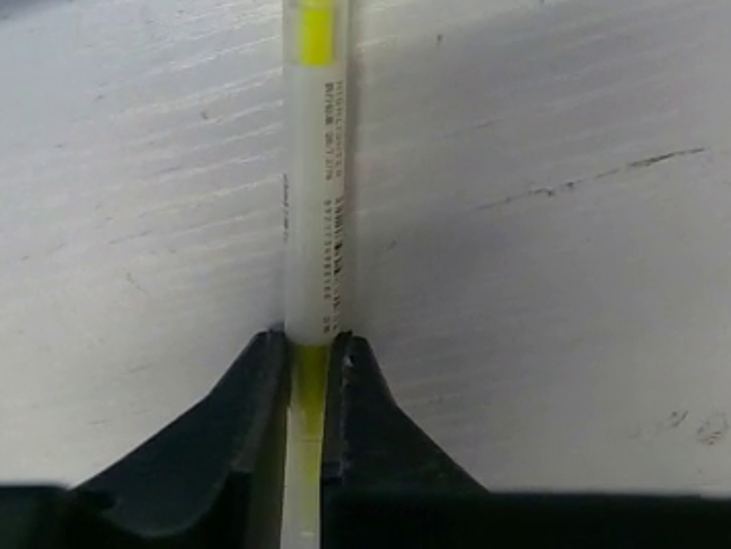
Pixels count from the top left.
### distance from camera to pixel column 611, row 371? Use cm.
14.8 centimetres

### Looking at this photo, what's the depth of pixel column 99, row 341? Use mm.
148 millimetres

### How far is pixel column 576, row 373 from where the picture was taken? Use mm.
149 millimetres

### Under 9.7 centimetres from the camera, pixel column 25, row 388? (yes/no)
No

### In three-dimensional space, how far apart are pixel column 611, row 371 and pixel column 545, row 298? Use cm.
2.0 centimetres

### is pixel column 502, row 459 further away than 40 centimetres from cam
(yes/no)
No

